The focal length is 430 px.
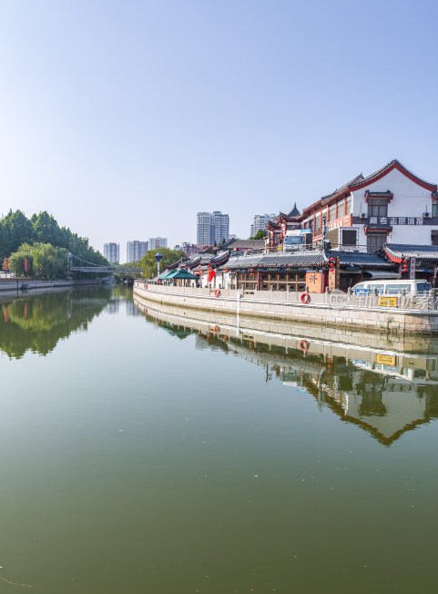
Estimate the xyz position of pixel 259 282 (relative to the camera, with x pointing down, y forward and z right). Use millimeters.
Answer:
(-1403, 42399, 4081)

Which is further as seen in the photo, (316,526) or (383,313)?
(383,313)

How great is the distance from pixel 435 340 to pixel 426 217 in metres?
21.0

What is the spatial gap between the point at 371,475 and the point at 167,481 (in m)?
3.86

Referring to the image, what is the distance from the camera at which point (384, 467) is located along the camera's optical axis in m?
8.45

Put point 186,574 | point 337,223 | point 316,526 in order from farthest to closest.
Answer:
point 337,223, point 316,526, point 186,574

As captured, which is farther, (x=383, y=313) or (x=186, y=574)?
(x=383, y=313)

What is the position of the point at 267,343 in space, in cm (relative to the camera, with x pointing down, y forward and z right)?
(277, 2511, 285)

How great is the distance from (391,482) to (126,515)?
4756 millimetres

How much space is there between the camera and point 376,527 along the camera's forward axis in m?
6.33

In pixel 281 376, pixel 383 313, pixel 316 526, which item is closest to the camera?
pixel 316 526

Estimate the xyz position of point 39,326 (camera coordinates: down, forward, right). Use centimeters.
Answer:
(228, 3262, -1378)

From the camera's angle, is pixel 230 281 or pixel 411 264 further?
pixel 230 281

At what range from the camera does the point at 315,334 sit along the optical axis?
2827cm

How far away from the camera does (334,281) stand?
36956 millimetres

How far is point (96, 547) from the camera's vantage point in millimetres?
5783

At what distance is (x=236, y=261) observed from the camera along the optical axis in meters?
47.3

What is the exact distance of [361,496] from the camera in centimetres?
722

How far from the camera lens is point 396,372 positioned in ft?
58.5

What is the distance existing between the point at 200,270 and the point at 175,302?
13.1 m

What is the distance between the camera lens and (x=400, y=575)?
5.29 m

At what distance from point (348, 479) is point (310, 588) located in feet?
10.3

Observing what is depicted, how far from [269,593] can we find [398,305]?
77.7 ft
